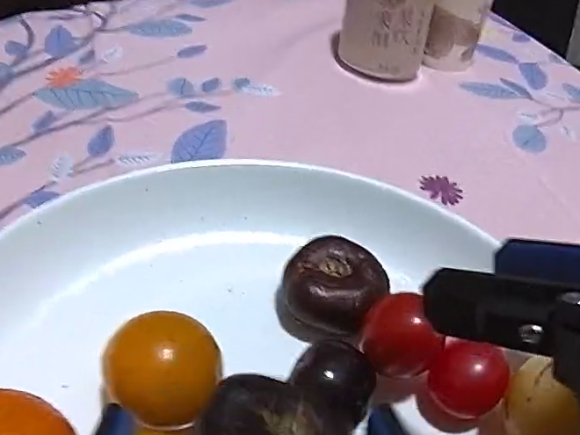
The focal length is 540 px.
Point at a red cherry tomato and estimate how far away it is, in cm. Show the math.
Position in the image: (399, 337)
Edge pixels: (379, 300), (419, 373)
Size in pixels = sqrt((419 - 379)**2 + (373 - 300)**2) = 83 px
Actual size ~ 2.9 cm
Depth = focal length * actual size / size in pixels = 540 * 2.9 / 83 = 18.9 cm
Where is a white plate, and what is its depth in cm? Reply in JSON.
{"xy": [204, 238], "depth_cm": 22.6}
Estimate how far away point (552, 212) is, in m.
0.28
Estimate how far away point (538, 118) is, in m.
0.36
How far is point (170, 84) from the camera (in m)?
0.34
